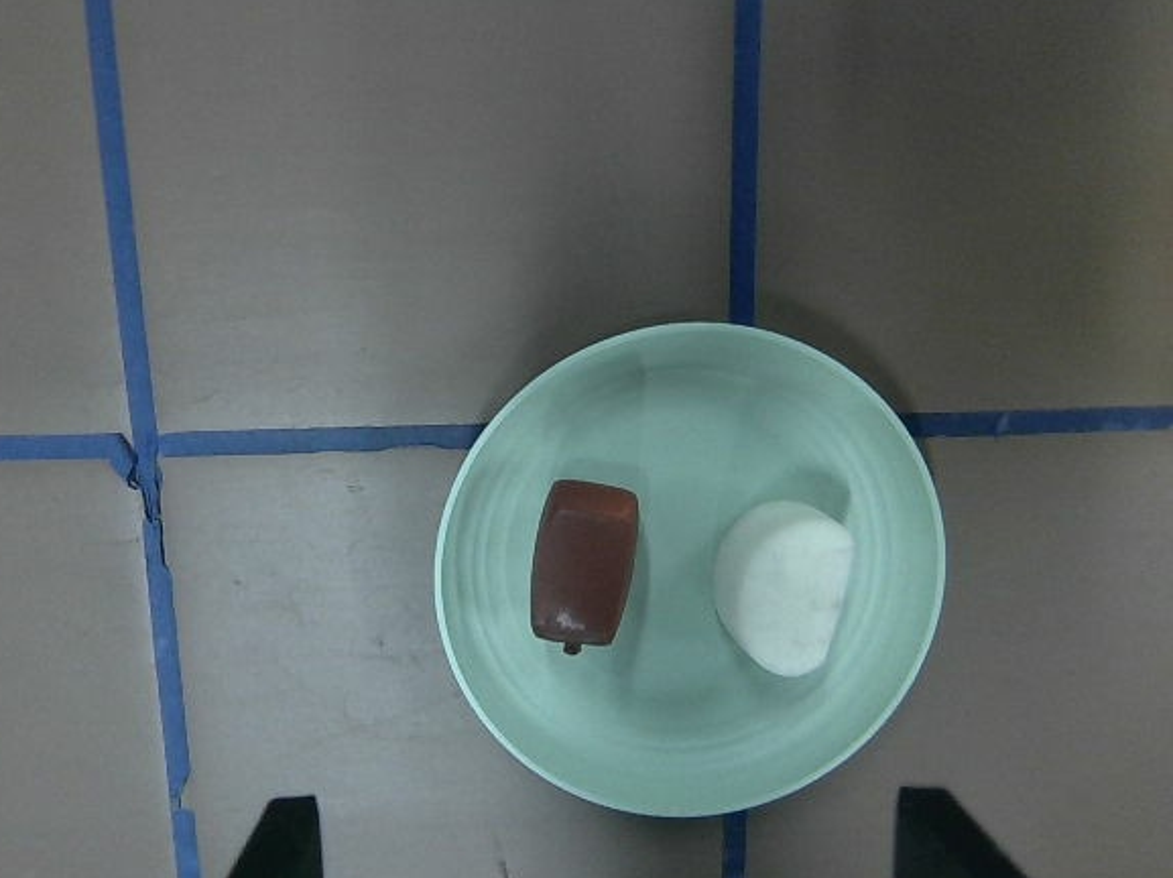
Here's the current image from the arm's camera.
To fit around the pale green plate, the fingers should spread 20 centimetres.
